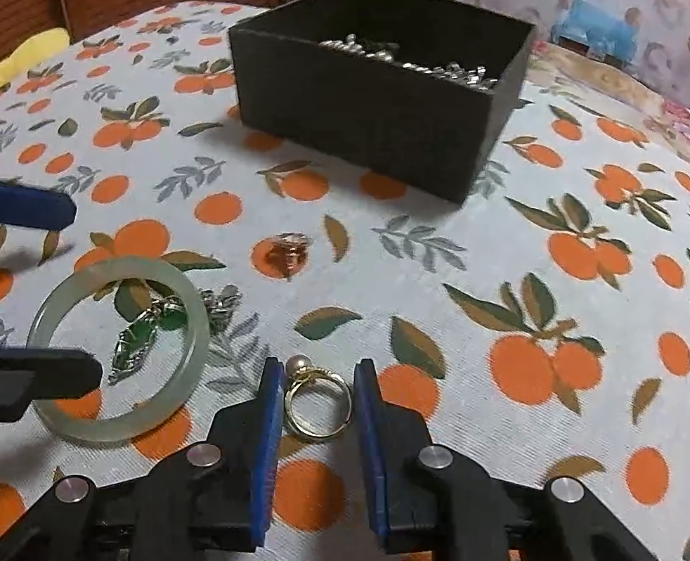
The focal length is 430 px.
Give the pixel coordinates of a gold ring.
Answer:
[320,431]

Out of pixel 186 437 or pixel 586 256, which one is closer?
pixel 186 437

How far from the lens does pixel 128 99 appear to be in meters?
0.244

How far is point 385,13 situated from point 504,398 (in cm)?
24.5

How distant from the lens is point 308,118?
7.66 inches

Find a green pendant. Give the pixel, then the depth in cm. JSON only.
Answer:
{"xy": [142, 334], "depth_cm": 14.0}

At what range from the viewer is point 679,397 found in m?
0.129

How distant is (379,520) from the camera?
7.0 centimetres

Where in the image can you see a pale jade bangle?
(125, 271)

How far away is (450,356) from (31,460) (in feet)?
0.480

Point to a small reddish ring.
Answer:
[288,250]

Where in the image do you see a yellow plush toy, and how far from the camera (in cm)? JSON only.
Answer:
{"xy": [12, 67], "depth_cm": 45.0}

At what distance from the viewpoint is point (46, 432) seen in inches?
4.46

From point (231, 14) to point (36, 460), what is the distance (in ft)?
1.297

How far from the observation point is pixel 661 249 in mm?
178

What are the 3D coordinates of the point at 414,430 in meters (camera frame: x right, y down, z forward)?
(0.016, 0.034, 0.094)

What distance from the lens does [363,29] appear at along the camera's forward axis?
0.260 meters

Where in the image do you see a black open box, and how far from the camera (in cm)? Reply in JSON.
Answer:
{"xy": [364, 124], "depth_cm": 18.1}

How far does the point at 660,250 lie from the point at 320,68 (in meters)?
0.187

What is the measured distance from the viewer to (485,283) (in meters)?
0.160

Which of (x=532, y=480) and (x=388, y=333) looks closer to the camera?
(x=532, y=480)

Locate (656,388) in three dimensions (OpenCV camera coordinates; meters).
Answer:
(0.121, 0.042, 0.132)

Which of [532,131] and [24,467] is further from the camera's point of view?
[532,131]
